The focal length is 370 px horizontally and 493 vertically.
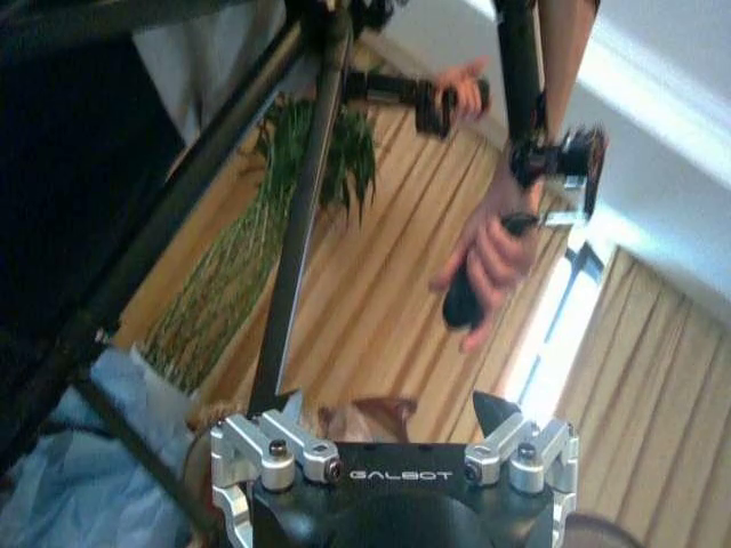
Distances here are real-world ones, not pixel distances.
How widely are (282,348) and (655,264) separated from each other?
2936mm

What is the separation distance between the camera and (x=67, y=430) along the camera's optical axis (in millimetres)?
1067

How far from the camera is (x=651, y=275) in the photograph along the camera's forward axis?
2.577 meters

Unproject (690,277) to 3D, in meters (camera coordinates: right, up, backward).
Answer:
(2.077, 0.002, -2.406)

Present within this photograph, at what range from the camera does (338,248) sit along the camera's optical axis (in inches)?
97.31

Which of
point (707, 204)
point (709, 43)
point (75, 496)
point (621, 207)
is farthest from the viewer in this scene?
point (621, 207)

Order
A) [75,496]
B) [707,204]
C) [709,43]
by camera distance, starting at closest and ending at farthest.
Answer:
[75,496] < [709,43] < [707,204]

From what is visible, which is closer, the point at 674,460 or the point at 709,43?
the point at 709,43

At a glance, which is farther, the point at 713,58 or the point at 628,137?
the point at 628,137

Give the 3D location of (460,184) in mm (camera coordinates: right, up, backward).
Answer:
(633, 498, -2624)

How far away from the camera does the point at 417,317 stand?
2.377m

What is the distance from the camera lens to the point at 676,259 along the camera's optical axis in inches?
93.96

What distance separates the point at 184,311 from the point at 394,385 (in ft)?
3.934

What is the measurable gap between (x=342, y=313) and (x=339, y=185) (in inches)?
26.91

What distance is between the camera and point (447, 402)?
226.2cm

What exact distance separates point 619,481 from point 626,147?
1501 millimetres

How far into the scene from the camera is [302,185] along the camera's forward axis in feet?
1.379

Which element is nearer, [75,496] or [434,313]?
[75,496]

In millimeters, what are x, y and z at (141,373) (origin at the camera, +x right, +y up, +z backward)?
(-851, -265, -1370)

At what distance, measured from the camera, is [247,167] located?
249.5 cm

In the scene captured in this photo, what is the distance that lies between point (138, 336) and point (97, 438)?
115.3 cm

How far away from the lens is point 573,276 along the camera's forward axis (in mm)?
2582

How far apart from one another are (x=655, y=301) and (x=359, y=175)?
215.4cm
